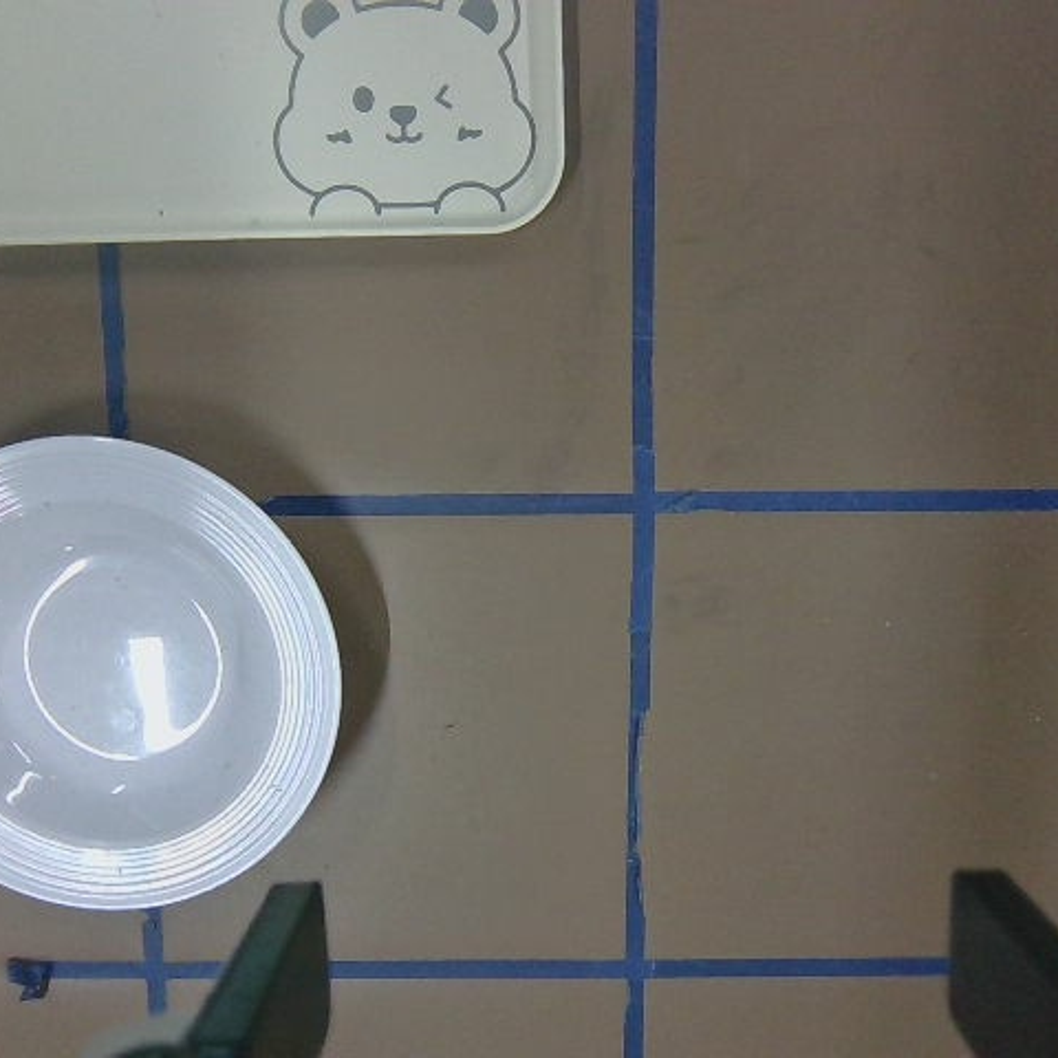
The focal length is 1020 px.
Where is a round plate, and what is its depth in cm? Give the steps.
Pixel: (98, 662)
Endpoints: (95, 439), (95, 907)
Span in pixels = 907 - 439 = 468 px
Physical span ≈ 22.3 cm
Depth = focal length × physical span / span in pixels = 1020 × 22.3 / 468 = 48.6 cm
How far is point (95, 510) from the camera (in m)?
0.46
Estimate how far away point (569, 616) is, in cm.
49.0
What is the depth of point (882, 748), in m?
0.50
